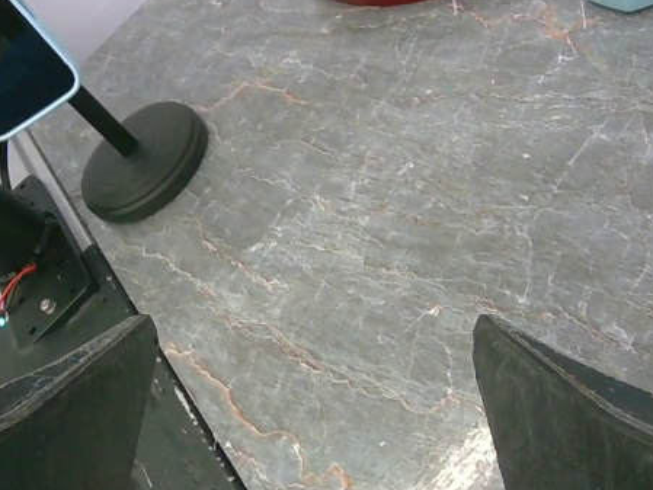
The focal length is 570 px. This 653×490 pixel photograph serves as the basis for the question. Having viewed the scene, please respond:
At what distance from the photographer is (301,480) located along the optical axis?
26.0 cm

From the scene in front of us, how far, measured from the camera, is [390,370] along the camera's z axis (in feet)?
0.88

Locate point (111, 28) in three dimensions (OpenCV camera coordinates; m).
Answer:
(-0.267, -0.268, 0.700)

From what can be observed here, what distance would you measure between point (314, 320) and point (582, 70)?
0.20m

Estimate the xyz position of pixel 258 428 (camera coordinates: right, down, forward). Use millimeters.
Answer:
(-35, 93, 286)

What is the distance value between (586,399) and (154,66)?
54.0cm

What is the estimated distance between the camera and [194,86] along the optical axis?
49.2 centimetres

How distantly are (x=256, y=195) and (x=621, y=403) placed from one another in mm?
311

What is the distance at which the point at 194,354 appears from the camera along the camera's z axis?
1.087 ft

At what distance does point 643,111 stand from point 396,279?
147 millimetres

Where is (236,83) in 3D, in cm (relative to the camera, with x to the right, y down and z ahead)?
(-7.3, -13.1, 46.2)

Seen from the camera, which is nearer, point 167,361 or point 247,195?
point 167,361

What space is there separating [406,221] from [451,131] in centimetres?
6.3

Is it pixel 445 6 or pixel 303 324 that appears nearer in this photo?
pixel 303 324

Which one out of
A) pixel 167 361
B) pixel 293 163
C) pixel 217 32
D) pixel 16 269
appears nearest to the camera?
pixel 167 361

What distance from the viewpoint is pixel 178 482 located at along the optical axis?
289 mm

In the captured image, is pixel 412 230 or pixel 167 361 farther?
pixel 167 361

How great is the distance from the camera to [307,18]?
1.522ft

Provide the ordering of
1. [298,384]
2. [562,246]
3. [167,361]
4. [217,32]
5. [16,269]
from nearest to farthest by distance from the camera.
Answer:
[562,246], [298,384], [167,361], [16,269], [217,32]

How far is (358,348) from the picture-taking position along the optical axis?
283 mm

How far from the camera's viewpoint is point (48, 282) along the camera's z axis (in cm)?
41.9

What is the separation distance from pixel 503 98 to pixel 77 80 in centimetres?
24.3

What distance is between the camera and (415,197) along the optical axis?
0.32 m
